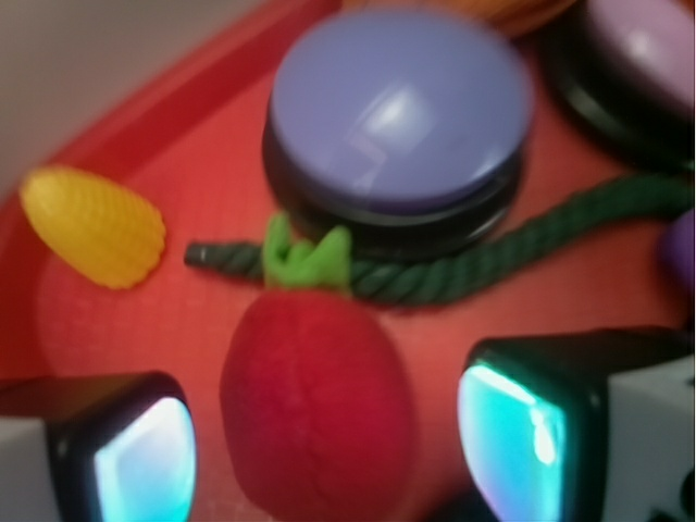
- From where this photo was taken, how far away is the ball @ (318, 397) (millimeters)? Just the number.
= 63
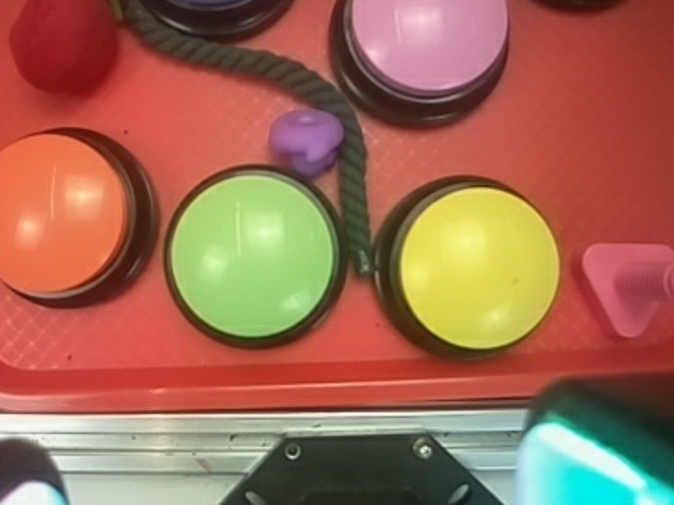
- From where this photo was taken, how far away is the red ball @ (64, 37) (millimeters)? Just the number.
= 247
